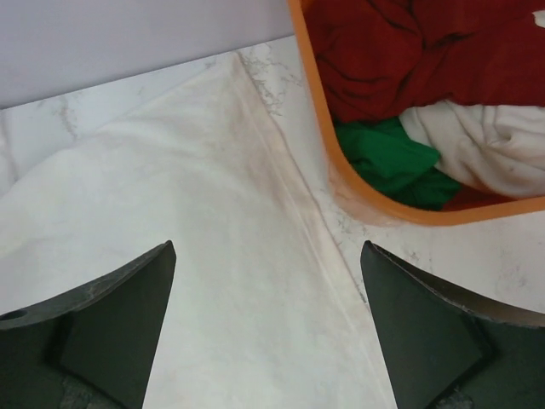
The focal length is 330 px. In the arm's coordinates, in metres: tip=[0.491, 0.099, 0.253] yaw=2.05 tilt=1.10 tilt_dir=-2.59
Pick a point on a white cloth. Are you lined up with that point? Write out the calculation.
White cloth: pixel (490, 146)
Going straight down, the gripper lands at: (297, 270)
Gap right in the picture: about 0.183 m
Gap up in the picture: about 0.105 m
Picture right, in the arm's axes = (cos(yaw), sin(yaw)) = (cos(2.05), sin(2.05)) = (-0.461, 0.887)
Picture up, in the arm's axes = (-sin(yaw), cos(yaw)) = (-0.887, -0.461)
Move = gap right * picture right + gap up * picture up = 0.183 * (-0.461, 0.887) + 0.105 * (-0.887, -0.461) = (-0.177, 0.114) m
Target = tip + move = (0.491, 0.099) + (-0.177, 0.114) = (0.314, 0.213) m
Length of the move = sqrt((-0.177)^2 + 0.114^2) = 0.211 m
Lined up (within 0.02 m)? 0.211 >= 0.02, so no
